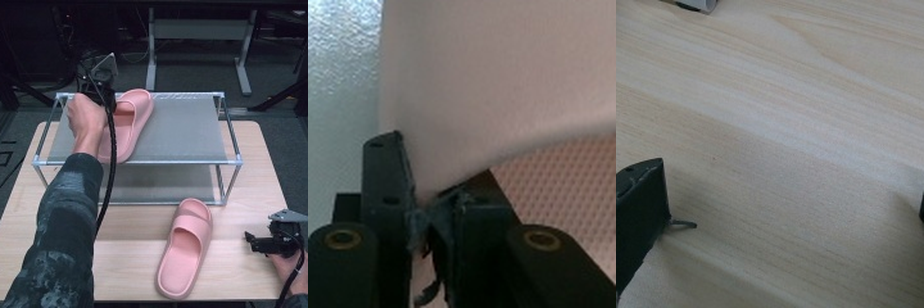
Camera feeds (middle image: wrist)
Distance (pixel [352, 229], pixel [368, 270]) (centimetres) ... 1
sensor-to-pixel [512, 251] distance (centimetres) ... 7
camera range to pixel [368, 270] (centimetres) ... 6
